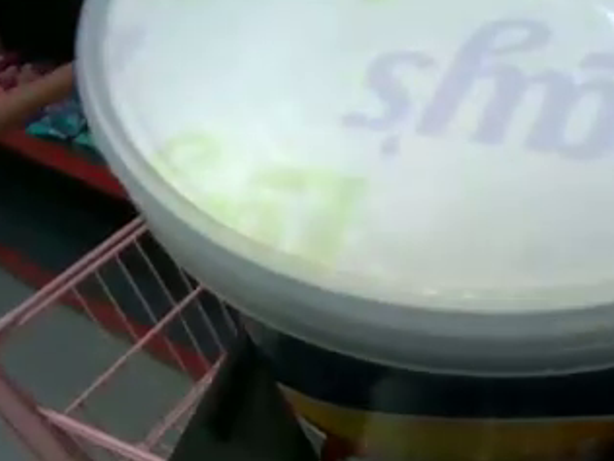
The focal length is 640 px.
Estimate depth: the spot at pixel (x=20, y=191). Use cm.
about 198 cm
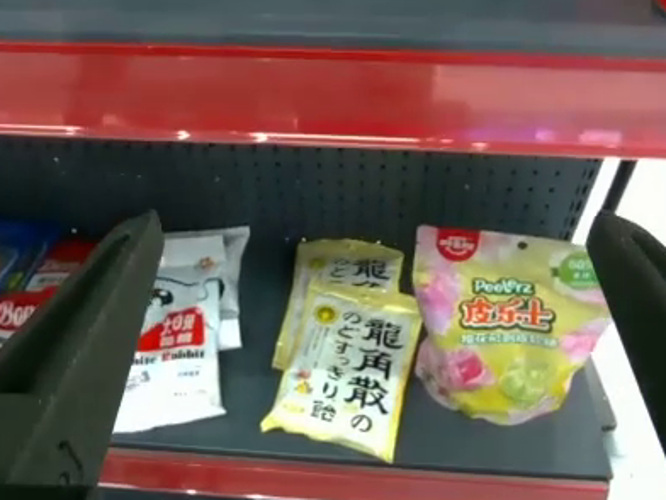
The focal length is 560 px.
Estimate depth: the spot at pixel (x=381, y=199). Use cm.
about 69 cm
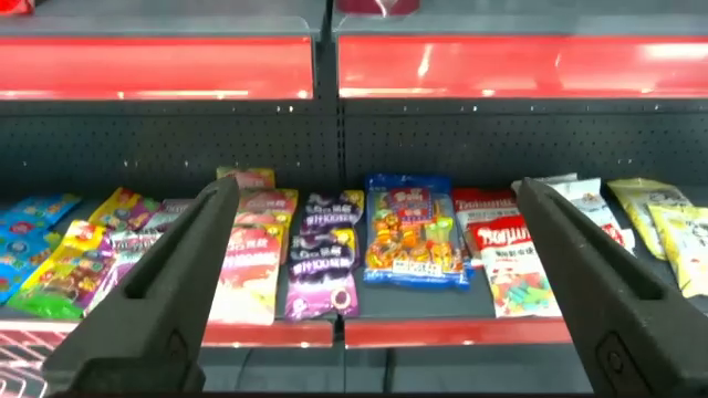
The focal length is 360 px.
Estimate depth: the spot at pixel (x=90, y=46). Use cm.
about 24 cm
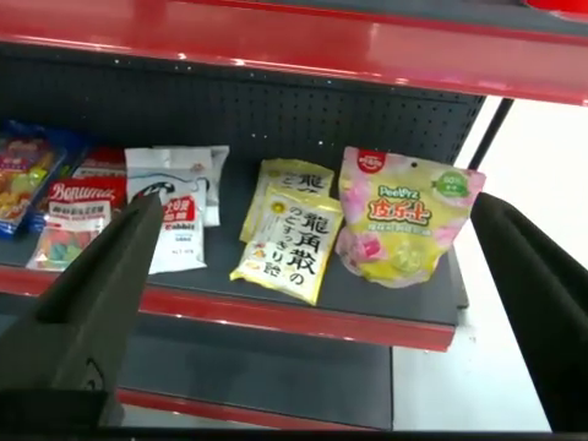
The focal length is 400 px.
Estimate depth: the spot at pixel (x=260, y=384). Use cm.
about 92 cm
